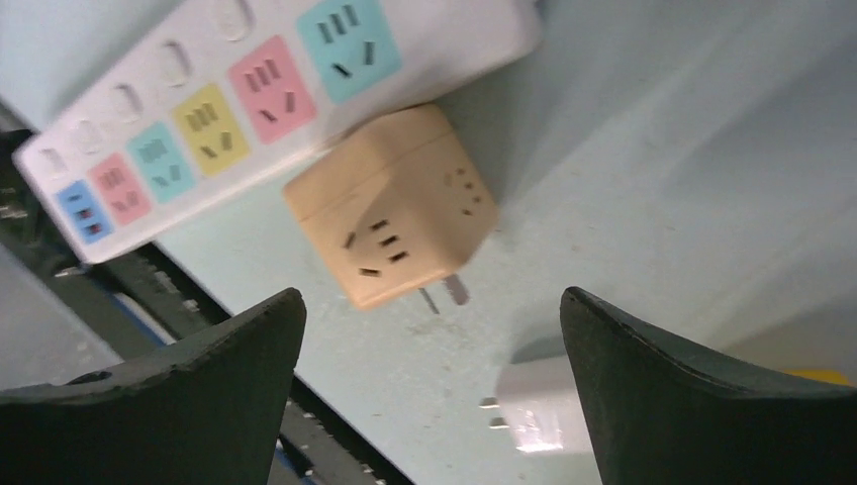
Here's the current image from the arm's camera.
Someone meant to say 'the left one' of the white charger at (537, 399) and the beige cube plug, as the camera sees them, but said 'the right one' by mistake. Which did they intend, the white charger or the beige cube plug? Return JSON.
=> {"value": "the beige cube plug"}
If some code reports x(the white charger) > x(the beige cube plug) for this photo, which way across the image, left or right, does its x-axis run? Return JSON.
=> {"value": "right"}
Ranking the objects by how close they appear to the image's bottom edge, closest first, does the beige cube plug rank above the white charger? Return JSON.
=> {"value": "no"}
